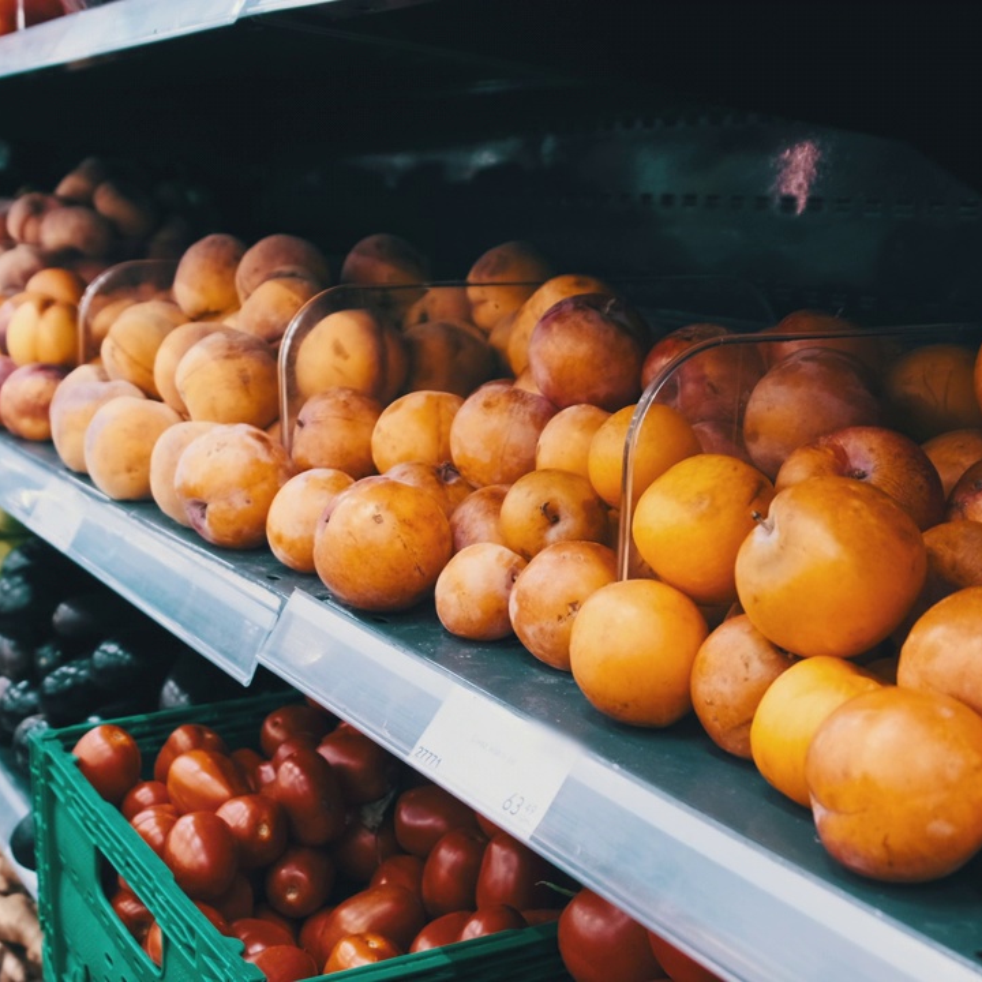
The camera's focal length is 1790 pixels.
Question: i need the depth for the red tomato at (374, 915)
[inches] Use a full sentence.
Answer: Along the camera's viewing axis, the red tomato at (374, 915) is 37.4 in out.

